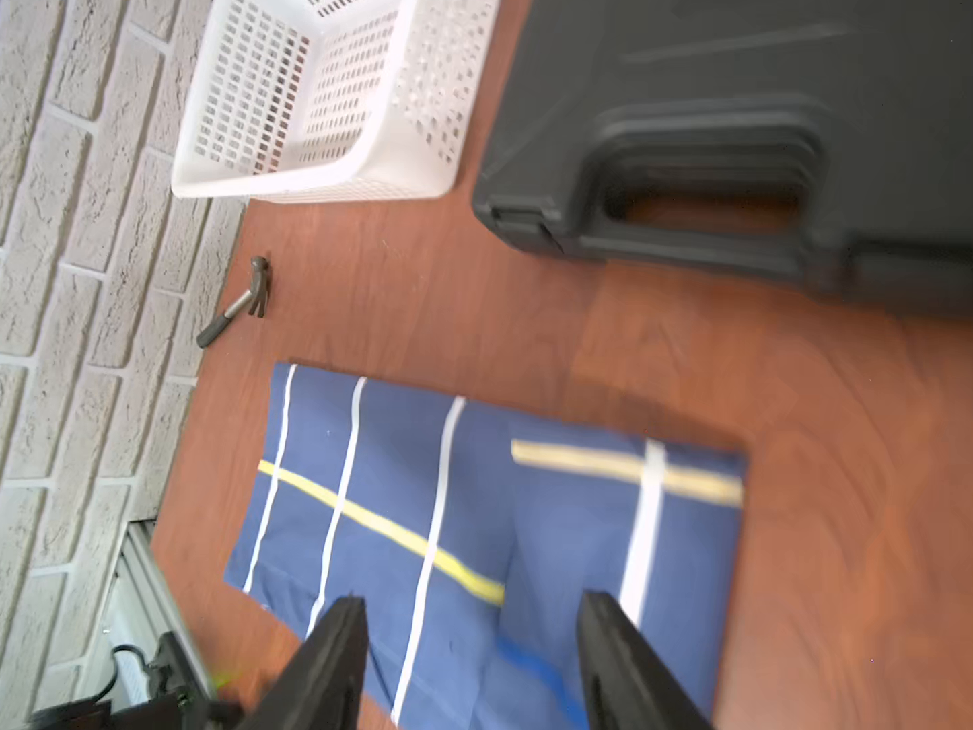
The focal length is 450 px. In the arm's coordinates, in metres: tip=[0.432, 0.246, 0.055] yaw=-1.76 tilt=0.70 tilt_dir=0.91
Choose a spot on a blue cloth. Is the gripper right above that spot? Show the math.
Blue cloth: at (530, 508)
Spot straight below the gripper: (673, 440)
Gap right in the picture ≈ -0.062 m
Gap up in the picture ≈ -0.041 m
Picture right, in the arm's axes = (cos(yaw), sin(yaw)) = (cos(-1.76), sin(-1.76)) = (-0.188, -0.982)
Picture up, in the arm's axes = (-sin(yaw), cos(yaw)) = (0.982, -0.188)
Move = gap right × picture right + gap up × picture up = -0.062 × (-0.188, -0.982) + (-0.041) × (0.982, -0.188) = (-0.029, 0.069) m
New position = tip + move = (0.432, 0.246) + (-0.029, 0.069) = (0.403, 0.315) m
Length of the move = √((-0.029)² + 0.069²) = 0.075 m
Lined up (within 0.02 m)? 0.075 ≥ 0.02, so no
